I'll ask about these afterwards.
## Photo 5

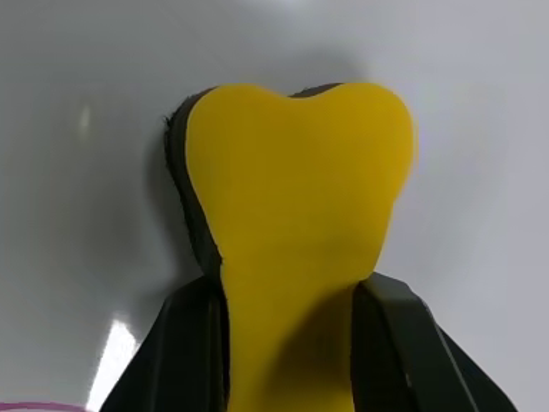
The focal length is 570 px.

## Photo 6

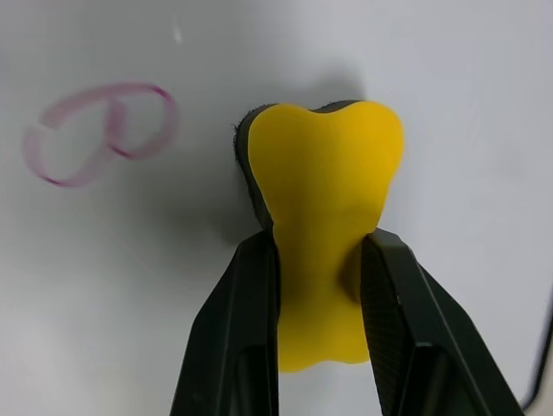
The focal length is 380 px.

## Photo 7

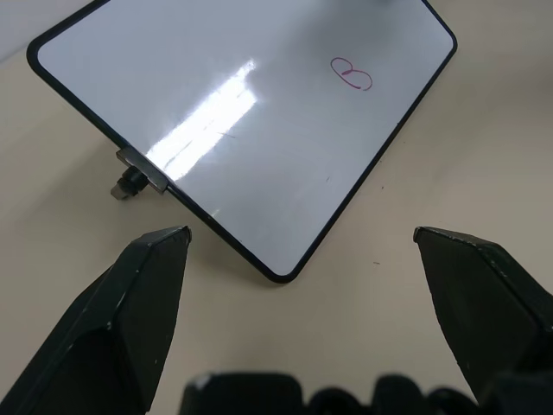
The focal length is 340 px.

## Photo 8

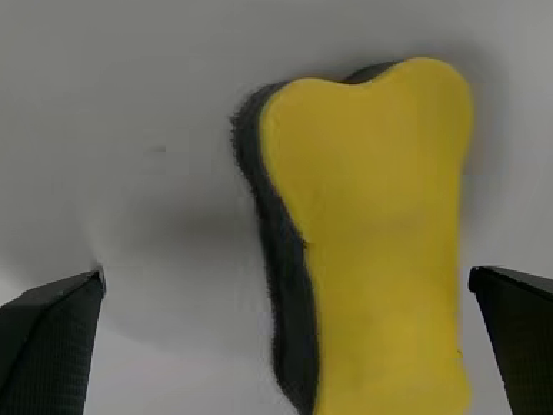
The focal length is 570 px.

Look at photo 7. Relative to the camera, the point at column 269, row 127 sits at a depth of 21 cm.
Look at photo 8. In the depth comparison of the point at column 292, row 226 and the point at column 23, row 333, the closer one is the point at column 23, row 333.
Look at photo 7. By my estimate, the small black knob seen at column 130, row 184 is 17 cm from the camera.
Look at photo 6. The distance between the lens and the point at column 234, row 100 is 10 cm.
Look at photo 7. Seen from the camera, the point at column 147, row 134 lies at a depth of 18 cm.
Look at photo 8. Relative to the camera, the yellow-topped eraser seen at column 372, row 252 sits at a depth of 10 cm.
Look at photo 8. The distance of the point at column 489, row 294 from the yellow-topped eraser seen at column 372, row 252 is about 2 cm.
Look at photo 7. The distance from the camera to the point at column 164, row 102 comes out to 18 cm.
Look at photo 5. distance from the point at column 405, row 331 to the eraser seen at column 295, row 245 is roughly 2 cm
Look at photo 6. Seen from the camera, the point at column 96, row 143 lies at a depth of 9 cm.
